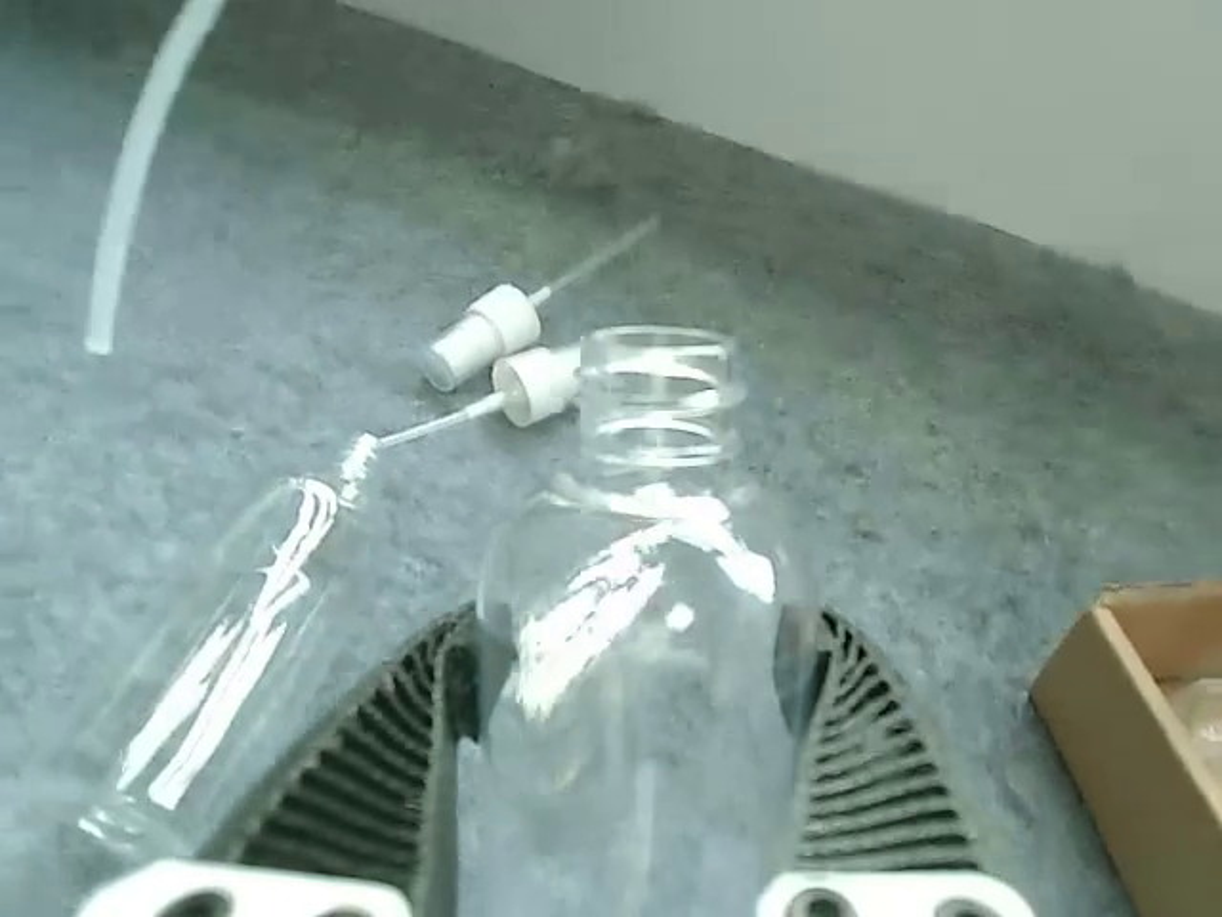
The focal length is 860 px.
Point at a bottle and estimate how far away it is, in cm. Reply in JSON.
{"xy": [652, 635], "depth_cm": 10.4}
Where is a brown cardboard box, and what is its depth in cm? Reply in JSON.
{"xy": [1152, 793], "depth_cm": 19.1}
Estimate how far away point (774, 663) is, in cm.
10.9
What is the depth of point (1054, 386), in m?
0.33
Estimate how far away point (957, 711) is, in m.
0.23
